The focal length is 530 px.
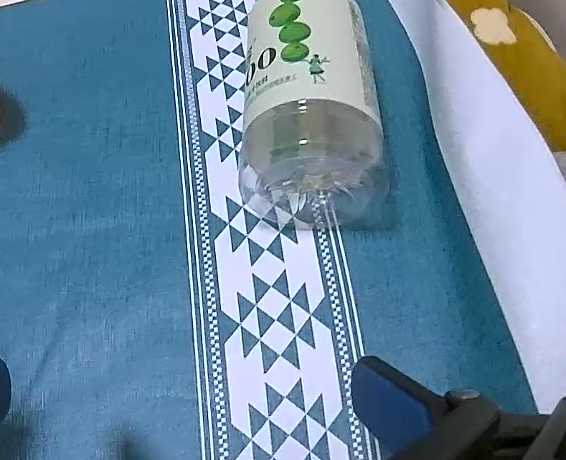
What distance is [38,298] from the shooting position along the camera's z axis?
230 mm

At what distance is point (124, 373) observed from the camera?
21.5 centimetres

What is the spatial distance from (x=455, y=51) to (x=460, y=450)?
0.666ft

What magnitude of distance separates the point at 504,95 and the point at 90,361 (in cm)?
21.5

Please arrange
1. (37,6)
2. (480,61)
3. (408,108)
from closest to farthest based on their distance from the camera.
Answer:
1. (480,61)
2. (408,108)
3. (37,6)

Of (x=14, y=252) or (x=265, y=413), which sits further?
(x=14, y=252)

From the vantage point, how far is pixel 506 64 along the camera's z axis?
455mm

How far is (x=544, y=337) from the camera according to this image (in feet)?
0.568

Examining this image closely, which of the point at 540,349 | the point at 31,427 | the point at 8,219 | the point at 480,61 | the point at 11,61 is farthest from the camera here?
the point at 11,61

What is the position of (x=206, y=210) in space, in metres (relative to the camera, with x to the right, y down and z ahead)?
(-0.036, -0.009, 0.253)

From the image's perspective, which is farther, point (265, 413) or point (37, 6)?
point (37, 6)

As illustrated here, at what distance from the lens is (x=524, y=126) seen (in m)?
0.206

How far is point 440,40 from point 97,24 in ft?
0.719

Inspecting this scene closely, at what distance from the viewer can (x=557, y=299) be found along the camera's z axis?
177mm

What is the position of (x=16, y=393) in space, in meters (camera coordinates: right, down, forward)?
(-0.116, 0.074, 0.208)

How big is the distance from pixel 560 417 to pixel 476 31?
0.449 m

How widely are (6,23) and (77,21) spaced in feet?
0.199

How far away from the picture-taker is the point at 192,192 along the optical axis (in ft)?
0.847

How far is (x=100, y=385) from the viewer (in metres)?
0.212

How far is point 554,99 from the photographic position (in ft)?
1.548

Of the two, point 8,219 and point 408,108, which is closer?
point 8,219

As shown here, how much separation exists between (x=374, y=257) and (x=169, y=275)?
0.307 feet

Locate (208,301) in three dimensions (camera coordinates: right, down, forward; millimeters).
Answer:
(-32, 31, 231)
